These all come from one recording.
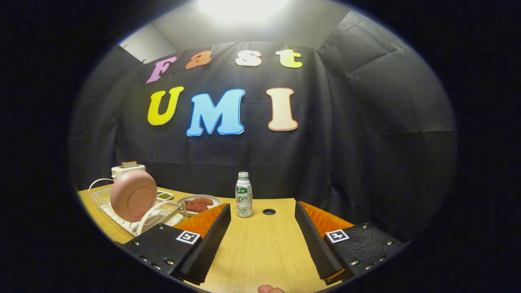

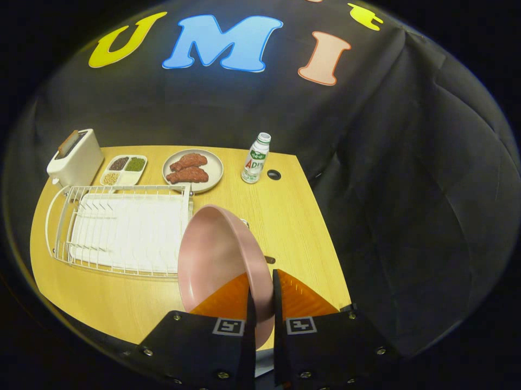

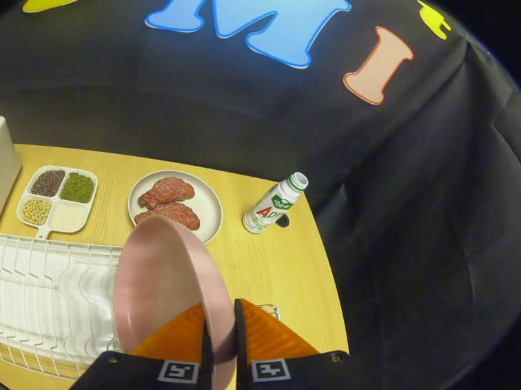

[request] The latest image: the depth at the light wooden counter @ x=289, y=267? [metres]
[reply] 0.518 m
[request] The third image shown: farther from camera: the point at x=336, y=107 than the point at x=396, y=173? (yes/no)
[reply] no
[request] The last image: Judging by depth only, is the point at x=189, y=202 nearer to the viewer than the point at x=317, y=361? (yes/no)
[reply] no
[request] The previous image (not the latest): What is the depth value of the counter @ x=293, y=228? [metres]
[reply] 0.519 m
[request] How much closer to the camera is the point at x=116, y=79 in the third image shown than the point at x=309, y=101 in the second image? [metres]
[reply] 0.246 m
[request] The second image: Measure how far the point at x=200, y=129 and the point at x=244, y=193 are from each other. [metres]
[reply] 0.347 m
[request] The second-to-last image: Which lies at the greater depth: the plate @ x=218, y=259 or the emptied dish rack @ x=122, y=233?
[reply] the emptied dish rack
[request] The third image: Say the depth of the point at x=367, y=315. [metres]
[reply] 0.687 m
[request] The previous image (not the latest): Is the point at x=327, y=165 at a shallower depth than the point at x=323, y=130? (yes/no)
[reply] no
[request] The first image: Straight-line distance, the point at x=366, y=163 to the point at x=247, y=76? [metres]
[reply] 0.856 m
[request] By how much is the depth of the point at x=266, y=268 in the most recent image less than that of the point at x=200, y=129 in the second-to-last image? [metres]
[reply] 0.138 m
